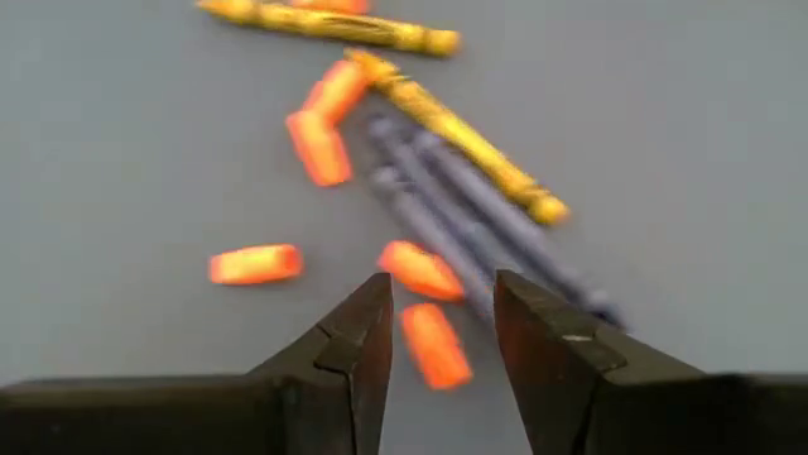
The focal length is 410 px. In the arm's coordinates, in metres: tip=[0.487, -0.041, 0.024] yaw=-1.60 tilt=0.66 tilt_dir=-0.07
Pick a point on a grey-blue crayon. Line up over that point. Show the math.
Grey-blue crayon: at (397, 190)
Spot straight below the gripper: (436, 303)
Offset right in the image ≈ -0.012 m
Offset up in the image ≈ 0.038 m
Image right, in the arm's axes = (cos(yaw), sin(yaw)) = (cos(-1.60), sin(-1.60)) = (-0.029, -1.000)
Image up, in the arm's axes = (-sin(yaw), cos(yaw)) = (1.000, -0.029)
Move = offset right × image right + offset up × image up = -0.012 × (-0.029, -1.000) + 0.038 × (1.000, -0.029) = (0.038, 0.011) m
Goal = tip + move = (0.487, -0.041) + (0.038, 0.011) = (0.525, -0.030) m
Distance to move = √(0.038² + 0.011²) = 0.040 m
Lined up before moving (within 0.02 m)? 0.040 ≥ 0.02, so no
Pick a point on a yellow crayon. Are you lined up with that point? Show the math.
Yellow crayon: at (405, 92)
Spot straight below the gripper: (436, 303)
Offset right in the image ≈ -0.009 m
Offset up in the image ≈ 0.070 m
Image right, in the arm's axes = (cos(yaw), sin(yaw)) = (cos(-1.60), sin(-1.60)) = (-0.029, -1.000)
Image up, in the arm's axes = (-sin(yaw), cos(yaw)) = (1.000, -0.029)
Move = offset right × image right + offset up × image up = -0.009 × (-0.029, -1.000) + 0.070 × (1.000, -0.029) = (0.070, 0.007) m
Goal = tip + move = (0.487, -0.041) + (0.070, 0.007) = (0.557, -0.034) m
Distance to move = √(0.070² + 0.007²) = 0.070 m
Lined up (within 0.02 m)? 0.070 ≥ 0.02, so no
